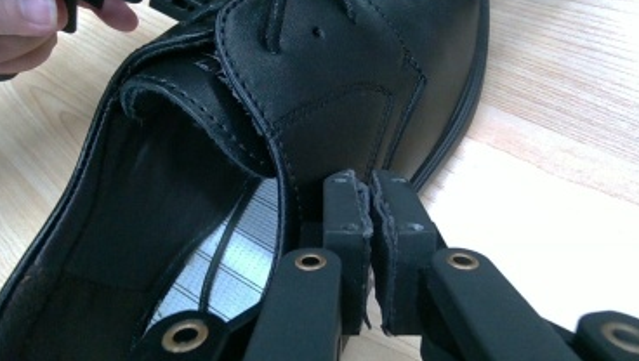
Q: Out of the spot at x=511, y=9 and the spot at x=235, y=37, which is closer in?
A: From the camera's viewpoint, the closer of the spot at x=511, y=9 and the spot at x=235, y=37 is the spot at x=235, y=37.
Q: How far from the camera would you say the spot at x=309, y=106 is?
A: The z-distance from the camera to the spot at x=309, y=106 is 9.2 centimetres.
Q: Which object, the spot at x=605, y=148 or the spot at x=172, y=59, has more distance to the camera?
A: For the spot at x=605, y=148 versus the spot at x=172, y=59, the deeper object is the spot at x=605, y=148.
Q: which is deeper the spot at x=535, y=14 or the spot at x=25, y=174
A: In this photo, of the spot at x=535, y=14 and the spot at x=25, y=174, the more distant one is the spot at x=25, y=174.
